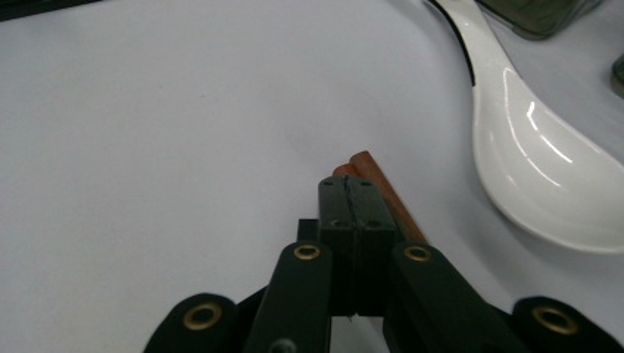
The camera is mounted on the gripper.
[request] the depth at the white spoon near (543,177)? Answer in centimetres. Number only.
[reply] 10.1
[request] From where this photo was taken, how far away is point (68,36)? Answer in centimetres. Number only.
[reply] 16.9
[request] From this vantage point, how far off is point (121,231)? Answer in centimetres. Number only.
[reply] 11.8
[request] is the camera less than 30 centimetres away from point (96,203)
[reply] yes
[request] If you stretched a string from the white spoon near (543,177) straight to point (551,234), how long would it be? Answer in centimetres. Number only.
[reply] 2.3
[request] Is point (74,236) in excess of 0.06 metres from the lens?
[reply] yes
